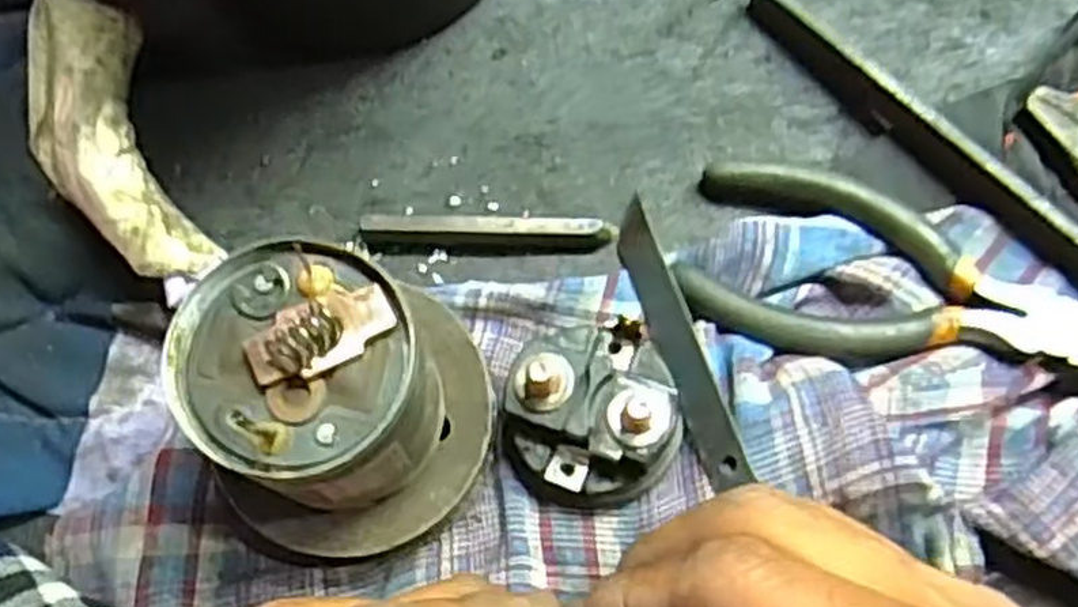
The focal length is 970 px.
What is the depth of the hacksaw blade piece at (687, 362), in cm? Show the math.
Opposite edges: (624, 213), (734, 489)
Real size ≈ 8.0 cm
Size in pixels = sqrt((734 - 624)^2 + (489 - 213)^2) = 297 px
Distance = focal length * real size / size in pixels = 970 * 8.0 / 297 = 26.1 cm
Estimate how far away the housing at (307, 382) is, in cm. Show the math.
Opposite edges: (165, 401), (493, 401)
Real size ≈ 7.7 cm
Size in pixels = 493 - 165 = 328 px
Distance = focal length * real size / size in pixels = 970 * 7.7 / 328 = 22.8 cm
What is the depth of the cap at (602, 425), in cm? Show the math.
Opposite edges: (588, 321), (588, 511)
Real size ≈ 4.9 cm
Size in pixels = 511 - 321 = 190 px
Distance = focal length * real size / size in pixels = 970 * 4.9 / 190 = 25.0 cm
